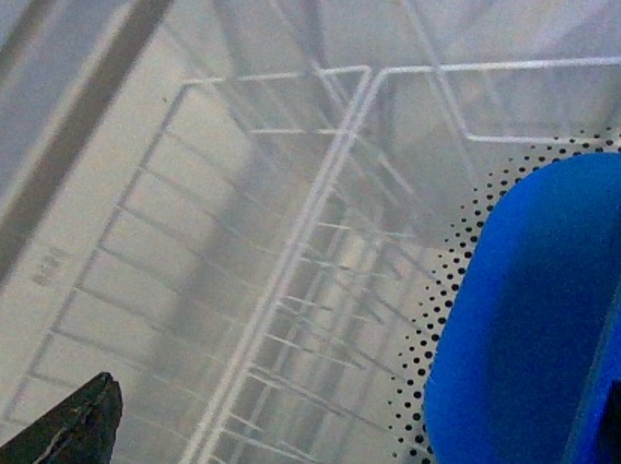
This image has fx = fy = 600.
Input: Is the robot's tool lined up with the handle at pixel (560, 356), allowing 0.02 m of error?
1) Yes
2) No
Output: 2) No
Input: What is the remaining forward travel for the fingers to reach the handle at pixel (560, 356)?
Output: 0.009 m
